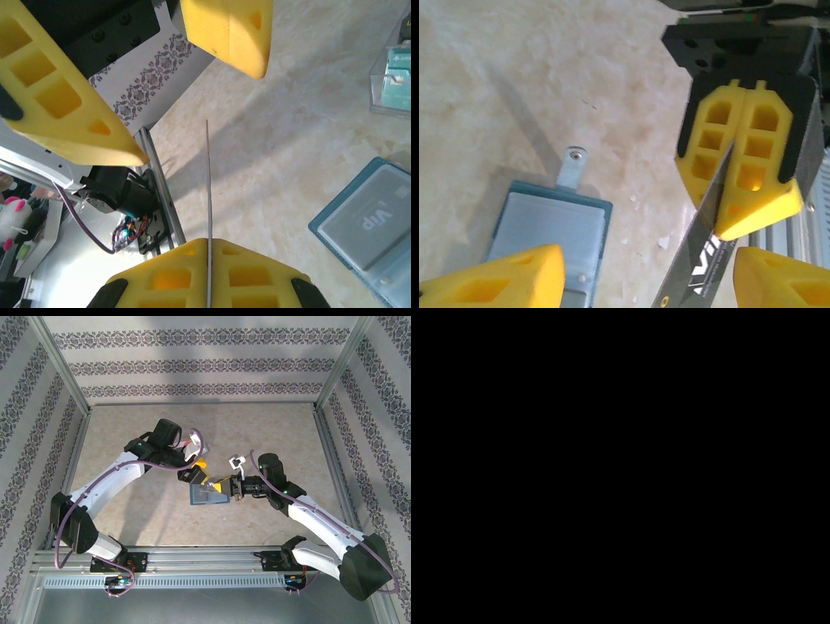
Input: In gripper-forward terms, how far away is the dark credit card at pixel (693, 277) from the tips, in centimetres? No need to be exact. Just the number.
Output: 2
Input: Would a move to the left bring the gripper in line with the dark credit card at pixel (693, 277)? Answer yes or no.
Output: No.
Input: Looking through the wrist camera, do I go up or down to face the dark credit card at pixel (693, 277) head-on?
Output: down
